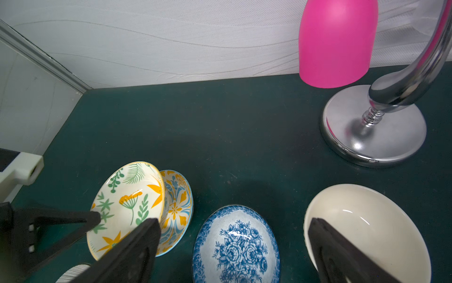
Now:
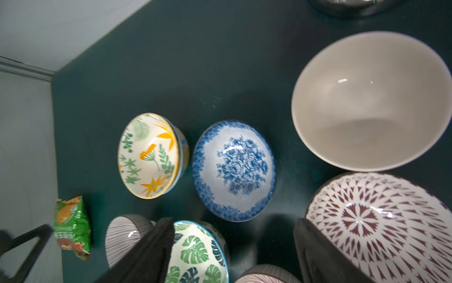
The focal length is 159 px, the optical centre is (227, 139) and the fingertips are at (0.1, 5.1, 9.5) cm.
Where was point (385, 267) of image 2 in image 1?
out of view
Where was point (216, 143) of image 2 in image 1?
[224, 220]
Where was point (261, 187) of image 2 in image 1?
out of view
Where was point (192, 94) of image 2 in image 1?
[212, 163]
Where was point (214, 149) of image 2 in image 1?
[219, 226]
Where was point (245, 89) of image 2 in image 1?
[261, 179]
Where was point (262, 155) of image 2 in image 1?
[264, 250]
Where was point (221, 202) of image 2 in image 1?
out of view
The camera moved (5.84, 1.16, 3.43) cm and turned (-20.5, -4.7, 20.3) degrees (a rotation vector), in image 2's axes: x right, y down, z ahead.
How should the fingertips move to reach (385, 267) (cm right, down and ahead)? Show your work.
Match in image 1: out of view, so can't triangulate
Depth by eye ≈ 15.7 cm
Right of the camera ≈ 15.6 cm
Down from the camera ≈ 11.9 cm
Offset = (right, down, depth) - fingertips = (15.6, 11.9, 15.7) - (0.1, 5.1, 9.5) = (15.5, 6.8, 6.2) cm
Would closing now pinch that exact spot? no
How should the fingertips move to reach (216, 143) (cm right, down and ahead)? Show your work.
Match in image 1: (224, 220)
Lens distortion: small
Corrected for the turn = (224, 220) rotated by (20.5, 4.7, -20.3) degrees = (253, 153)
Shift in x = 253 - 216 = 37 px
Pixels from centre = 253 - 227 = 26 px
Depth = (focal length × move right - pixels from centre × move ahead) / shift = (159 × 5.84 - 26 × 3.43) / 37 = (928.56 - 89.18) / 37 = 839.38 / 37 = 22.7 cm
Right of the camera = (x - centre x) × depth / focal length = (216 - 227) × 22.7 / 159 = -1.6 cm
Down from the camera = (y - centre y) × depth / focal length = (143 - 139) × 22.7 / 159 = 0.6 cm
Offset = (right, down, depth) - fingertips = (-1.6, 0.6, 22.7) - (0.1, 5.1, 9.5) = (-1.7, -4.5, 13.2) cm
Would closing now pinch that exact spot? no
